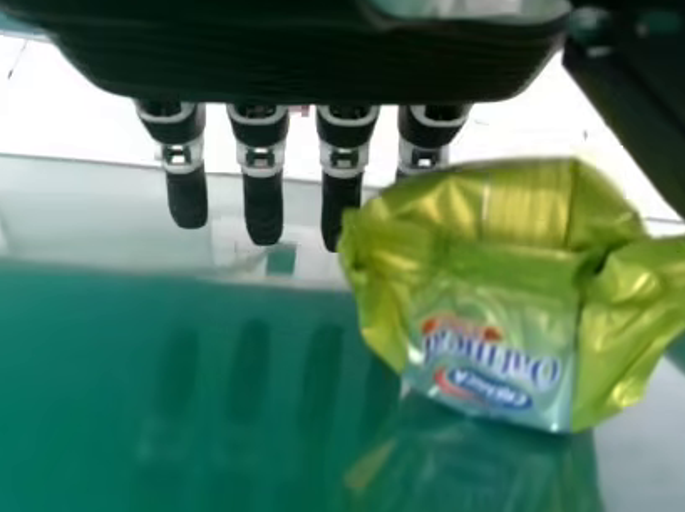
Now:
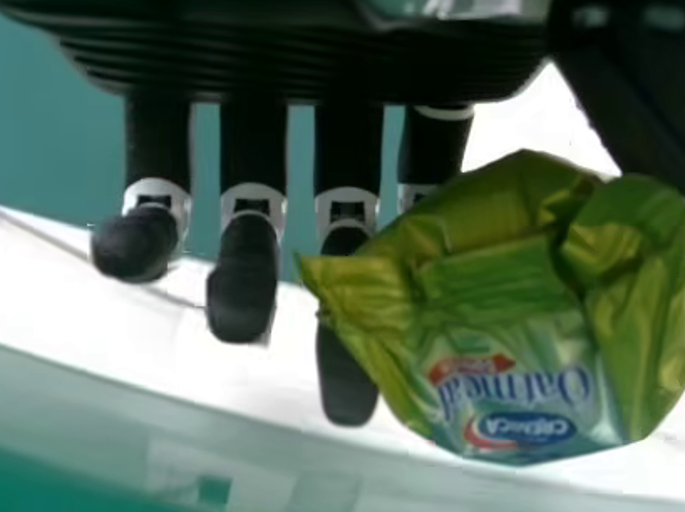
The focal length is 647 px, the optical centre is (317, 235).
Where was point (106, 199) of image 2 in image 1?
hidden
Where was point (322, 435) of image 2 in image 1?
[381, 187]
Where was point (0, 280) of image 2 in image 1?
[40, 98]
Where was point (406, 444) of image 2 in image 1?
hidden
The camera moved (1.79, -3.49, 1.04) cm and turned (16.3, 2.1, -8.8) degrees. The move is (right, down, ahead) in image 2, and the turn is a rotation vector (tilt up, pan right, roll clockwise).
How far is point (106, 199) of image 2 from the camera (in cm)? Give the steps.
Same point in image 1: hidden, so can't triangulate
Depth ≈ 46.8 cm
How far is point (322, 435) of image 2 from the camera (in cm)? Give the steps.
Same point in image 1: (381, 187)
Lens distortion: too large to triangulate
Depth ≈ 39.7 cm
